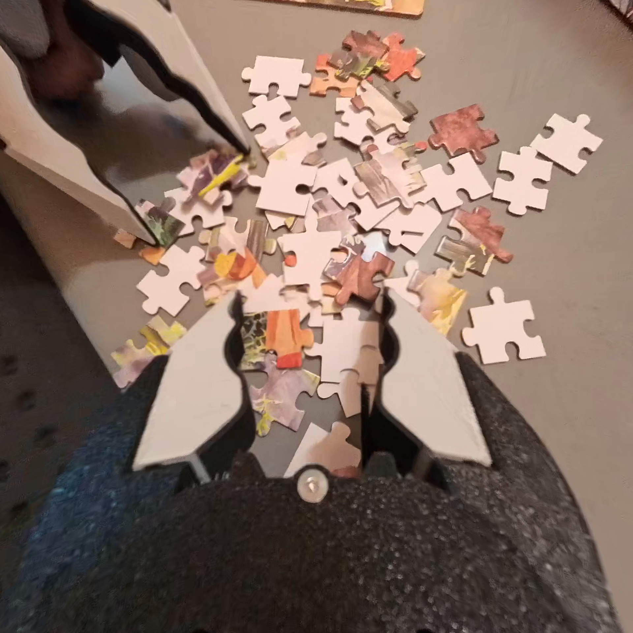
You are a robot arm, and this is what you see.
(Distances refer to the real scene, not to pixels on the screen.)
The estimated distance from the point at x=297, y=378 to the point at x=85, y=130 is 8.7 inches.
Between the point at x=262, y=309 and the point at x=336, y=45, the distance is 7.8 inches.
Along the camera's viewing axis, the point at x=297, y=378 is 5.7 inches out.
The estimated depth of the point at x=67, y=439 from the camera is 4.9 inches.
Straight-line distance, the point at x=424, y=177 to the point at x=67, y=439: 9.4 inches.
